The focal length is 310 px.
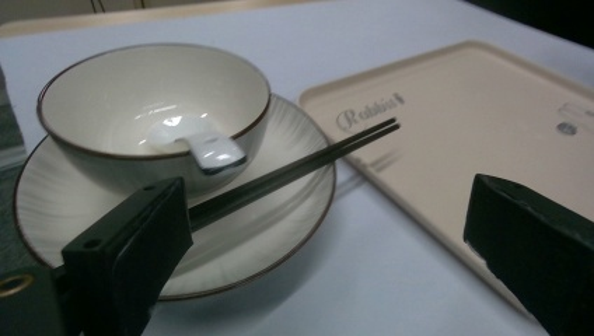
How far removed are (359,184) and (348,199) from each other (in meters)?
0.020

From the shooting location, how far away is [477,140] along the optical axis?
0.298m

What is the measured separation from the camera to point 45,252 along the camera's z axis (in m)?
0.142

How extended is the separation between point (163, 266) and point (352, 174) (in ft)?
0.616

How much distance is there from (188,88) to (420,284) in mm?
199

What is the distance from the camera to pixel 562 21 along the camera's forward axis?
27.03 inches

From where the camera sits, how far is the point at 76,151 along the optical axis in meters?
0.131

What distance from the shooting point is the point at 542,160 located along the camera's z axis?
29.1 cm

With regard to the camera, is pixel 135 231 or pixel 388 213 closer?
pixel 135 231

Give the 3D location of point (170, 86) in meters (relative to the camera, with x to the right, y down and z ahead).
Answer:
(-0.087, -0.056, 0.207)

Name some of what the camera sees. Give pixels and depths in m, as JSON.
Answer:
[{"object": "white spoon", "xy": [203, 149], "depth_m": 0.119}]

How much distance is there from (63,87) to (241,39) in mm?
252

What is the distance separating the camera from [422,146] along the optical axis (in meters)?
0.279

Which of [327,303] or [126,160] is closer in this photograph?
[126,160]

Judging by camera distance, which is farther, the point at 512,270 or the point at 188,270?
the point at 188,270

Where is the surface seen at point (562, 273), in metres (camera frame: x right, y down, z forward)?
(0.055, 0.022, 0.063)

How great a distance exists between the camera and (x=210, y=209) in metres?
0.158

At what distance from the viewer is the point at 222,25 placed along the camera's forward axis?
1.321 ft
